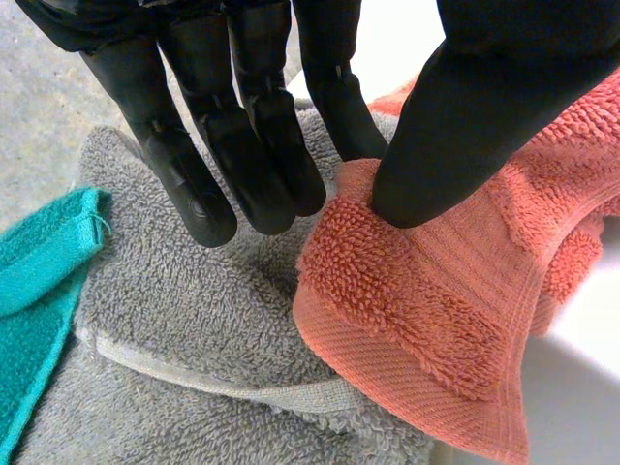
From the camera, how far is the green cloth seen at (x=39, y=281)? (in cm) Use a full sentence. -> The green cloth seen at (x=39, y=281) lies at roughly 17.1 cm from the camera.
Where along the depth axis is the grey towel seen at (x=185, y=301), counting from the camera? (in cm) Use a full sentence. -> From the viewpoint of this photo, the grey towel seen at (x=185, y=301) is 15.3 cm away.
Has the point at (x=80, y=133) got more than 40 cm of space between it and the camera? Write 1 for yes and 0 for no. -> 1
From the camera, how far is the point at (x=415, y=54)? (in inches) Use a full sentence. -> The point at (x=415, y=54) is at a depth of 15.5 in.
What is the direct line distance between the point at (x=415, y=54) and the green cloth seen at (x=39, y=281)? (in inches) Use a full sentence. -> The 3D distance between the point at (x=415, y=54) and the green cloth seen at (x=39, y=281) comes to 15.1 in.
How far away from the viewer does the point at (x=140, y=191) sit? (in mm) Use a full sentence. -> The camera is separated from the point at (x=140, y=191) by 179 mm.
